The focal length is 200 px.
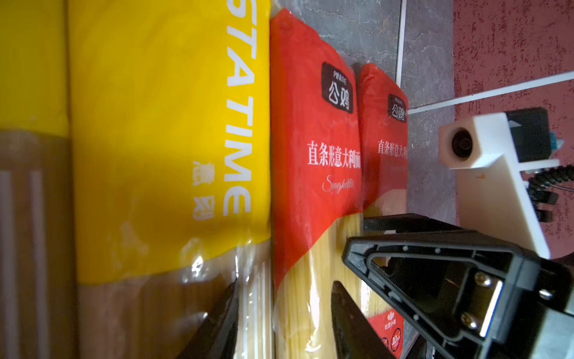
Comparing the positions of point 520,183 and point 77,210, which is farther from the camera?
point 520,183

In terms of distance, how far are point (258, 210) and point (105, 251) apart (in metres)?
0.058

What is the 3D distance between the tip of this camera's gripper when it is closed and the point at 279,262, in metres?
0.019

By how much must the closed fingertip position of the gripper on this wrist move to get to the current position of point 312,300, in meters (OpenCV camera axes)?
(0.015, 0.013, 0.016)

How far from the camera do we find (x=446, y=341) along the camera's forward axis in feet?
0.337

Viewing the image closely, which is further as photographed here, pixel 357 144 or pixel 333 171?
pixel 357 144

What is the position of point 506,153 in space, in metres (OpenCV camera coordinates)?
(0.127, -0.013, 0.116)

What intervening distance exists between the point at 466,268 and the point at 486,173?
6.1cm

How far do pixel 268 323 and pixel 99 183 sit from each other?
0.326ft

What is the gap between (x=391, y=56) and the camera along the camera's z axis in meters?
0.256

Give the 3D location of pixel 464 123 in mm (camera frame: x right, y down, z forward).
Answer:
(117, -34, 131)

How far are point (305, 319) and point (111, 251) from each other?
0.312 ft

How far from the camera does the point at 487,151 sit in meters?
0.119

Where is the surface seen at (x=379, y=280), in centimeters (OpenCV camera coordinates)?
(5.6, 5.7, 11.9)

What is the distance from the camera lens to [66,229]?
0.212 ft

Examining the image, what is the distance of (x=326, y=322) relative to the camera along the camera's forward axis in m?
0.116

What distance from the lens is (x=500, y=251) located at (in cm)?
9.8

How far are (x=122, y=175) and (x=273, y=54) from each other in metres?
0.089

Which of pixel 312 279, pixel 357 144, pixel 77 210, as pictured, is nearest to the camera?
pixel 77 210

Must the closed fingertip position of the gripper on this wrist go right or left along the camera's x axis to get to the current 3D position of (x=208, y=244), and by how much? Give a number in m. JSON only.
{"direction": "left", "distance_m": 0.032}

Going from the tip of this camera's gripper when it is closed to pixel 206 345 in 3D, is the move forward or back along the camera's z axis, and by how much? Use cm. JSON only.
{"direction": "back", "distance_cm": 3.3}

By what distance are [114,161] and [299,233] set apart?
8.4cm

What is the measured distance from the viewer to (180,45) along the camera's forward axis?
3.05 inches

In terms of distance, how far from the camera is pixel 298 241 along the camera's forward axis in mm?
108

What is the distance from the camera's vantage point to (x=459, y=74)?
1.665ft

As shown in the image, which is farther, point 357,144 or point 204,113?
point 357,144

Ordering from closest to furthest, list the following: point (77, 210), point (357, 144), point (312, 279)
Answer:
point (77, 210), point (312, 279), point (357, 144)
